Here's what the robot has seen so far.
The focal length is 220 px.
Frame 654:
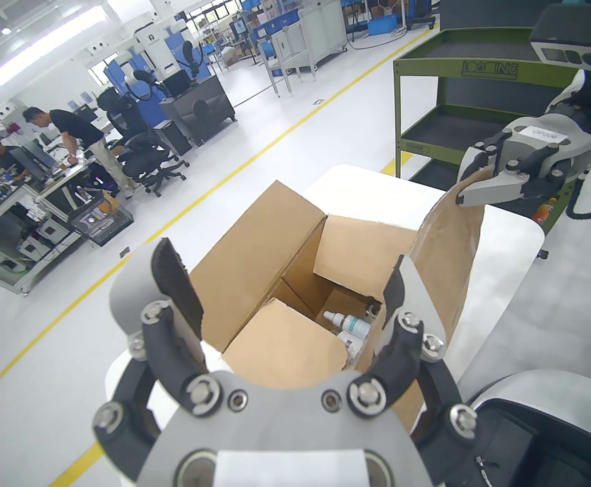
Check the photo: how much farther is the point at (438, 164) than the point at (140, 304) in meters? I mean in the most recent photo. 1.21 m
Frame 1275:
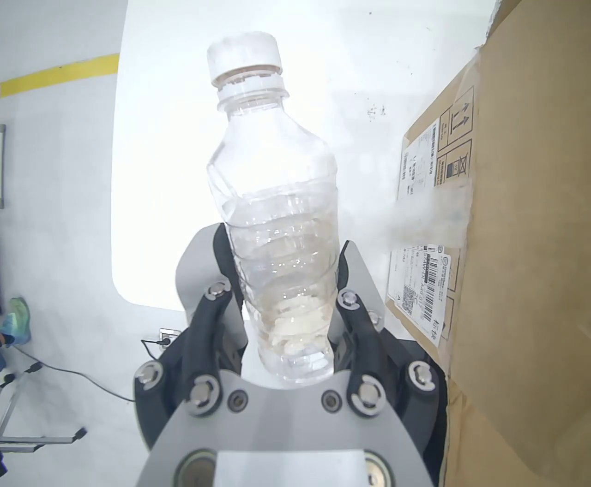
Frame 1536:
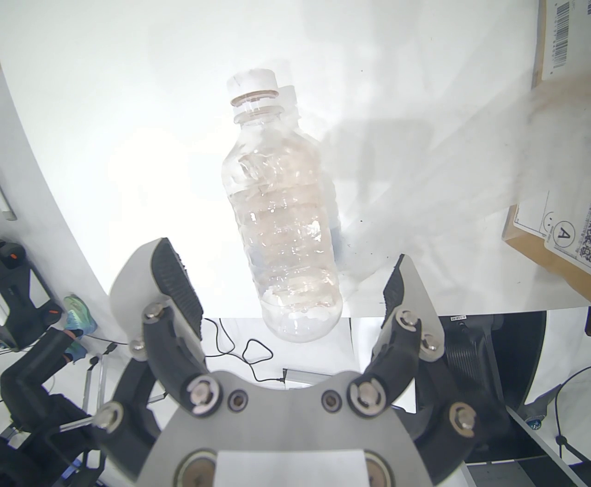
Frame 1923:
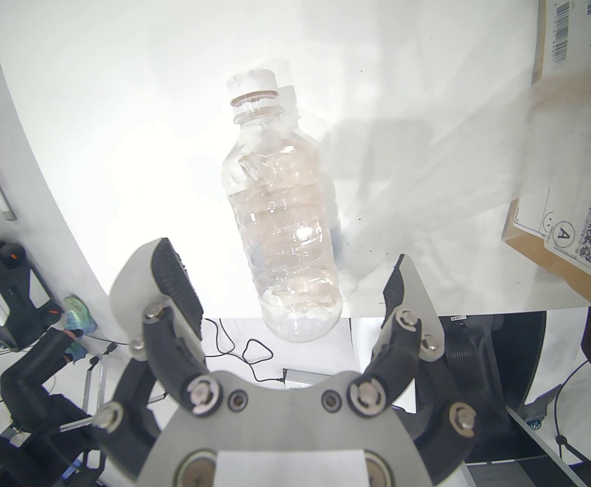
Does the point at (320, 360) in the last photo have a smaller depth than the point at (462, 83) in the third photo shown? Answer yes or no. no
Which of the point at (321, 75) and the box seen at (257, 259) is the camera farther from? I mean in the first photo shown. the point at (321, 75)
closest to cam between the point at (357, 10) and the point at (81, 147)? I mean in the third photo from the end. the point at (357, 10)
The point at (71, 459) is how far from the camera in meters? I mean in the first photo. 1.06 m
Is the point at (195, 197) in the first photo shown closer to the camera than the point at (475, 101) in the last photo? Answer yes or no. no
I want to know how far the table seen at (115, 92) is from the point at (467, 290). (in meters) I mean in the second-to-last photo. 0.35 m
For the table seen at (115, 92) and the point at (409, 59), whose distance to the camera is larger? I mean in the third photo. the table seen at (115, 92)
